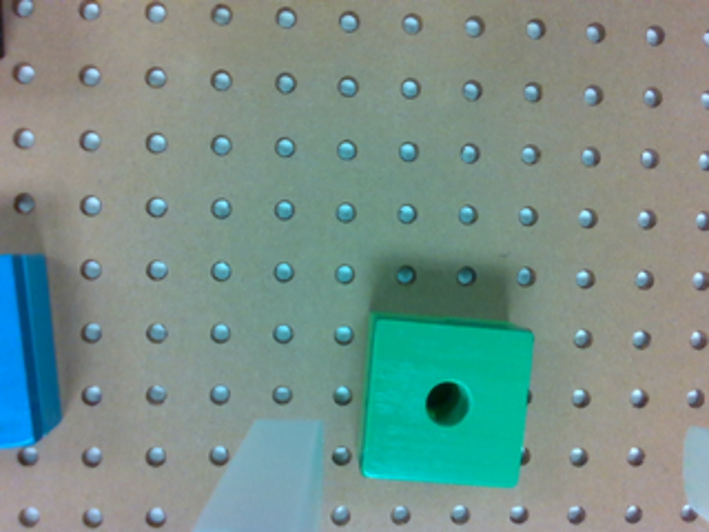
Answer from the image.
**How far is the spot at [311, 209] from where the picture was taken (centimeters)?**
The distance between the lens and the spot at [311, 209] is 27.6 centimeters.

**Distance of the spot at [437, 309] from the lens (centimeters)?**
The spot at [437, 309] sits 28.2 centimeters from the camera.

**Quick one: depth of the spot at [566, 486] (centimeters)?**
The spot at [566, 486] sits 29.2 centimeters from the camera.

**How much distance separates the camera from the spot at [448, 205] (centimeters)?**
The depth of the spot at [448, 205] is 28.0 centimeters.

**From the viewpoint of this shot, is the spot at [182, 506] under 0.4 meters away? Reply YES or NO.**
YES.

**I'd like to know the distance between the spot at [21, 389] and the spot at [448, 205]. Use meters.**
The spot at [448, 205] lies at a distance from the spot at [21, 389] of about 0.176 meters.

